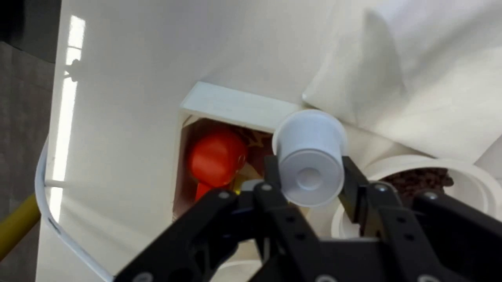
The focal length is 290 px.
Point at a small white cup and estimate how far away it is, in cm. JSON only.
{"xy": [309, 139], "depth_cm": 15.9}
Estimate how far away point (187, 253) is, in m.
0.087
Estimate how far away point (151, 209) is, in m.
0.366
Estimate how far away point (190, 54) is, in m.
0.261
